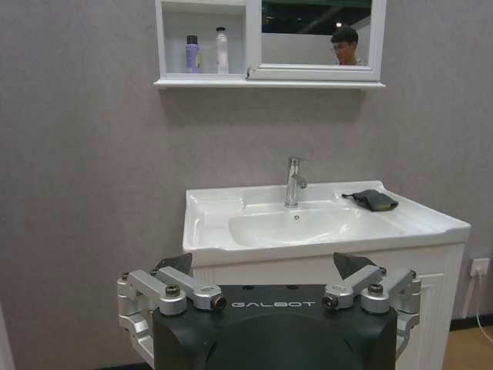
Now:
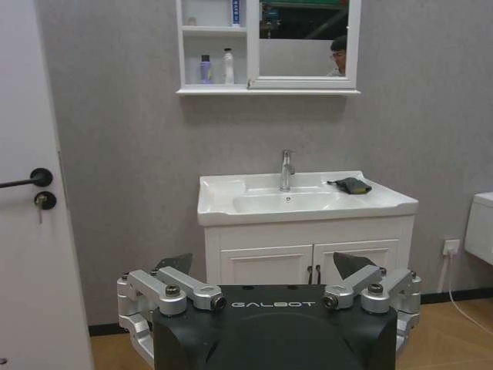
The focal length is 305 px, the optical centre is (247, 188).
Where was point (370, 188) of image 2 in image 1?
[396, 203]
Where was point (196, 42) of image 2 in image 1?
[180, 20]
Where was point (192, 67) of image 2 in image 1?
[174, 52]
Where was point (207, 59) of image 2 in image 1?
[194, 41]
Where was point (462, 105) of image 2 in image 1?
out of view
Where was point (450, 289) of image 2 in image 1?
[477, 313]
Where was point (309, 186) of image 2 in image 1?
[320, 200]
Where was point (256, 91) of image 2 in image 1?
[257, 82]
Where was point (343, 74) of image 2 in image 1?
[362, 64]
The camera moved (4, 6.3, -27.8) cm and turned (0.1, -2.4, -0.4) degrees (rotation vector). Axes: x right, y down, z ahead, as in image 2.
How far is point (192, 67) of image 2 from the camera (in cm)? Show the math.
Match in image 1: (174, 52)
Lens distortion: small
Corrected for the turn = (174, 52) rotated by (-0.1, 2.4, 0.4) degrees = (188, 53)
Parallax in y = 53 - 67 = -14 px
Pixels from centre = 53 - 188 = -135 px
Depth = (focal length · move down - pixels from centre · move ahead) / parallax = (305 · 6.3 - (-135) · (-27.8)) / (-14) = (1921.5 - 3753) / (-14) = -1831.5 / (-14) = 130.8 cm
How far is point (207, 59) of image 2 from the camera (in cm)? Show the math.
Match in image 1: (194, 41)
Lens distortion: small
Corrected for the turn = (194, 41) rotated by (-0.1, 2.4, 0.4) degrees = (208, 42)
Parallax in y = 42 - 59 = -17 px
Pixels from centre = 42 - 188 = -146 px
Depth = (focal length · move down - pixels from centre · move ahead) / parallax = (305 · 6.3 - (-146) · (-27.8)) / (-17) = (1921.5 - 4058.8) / (-17) = -2137.3 / (-17) = 125.7 cm
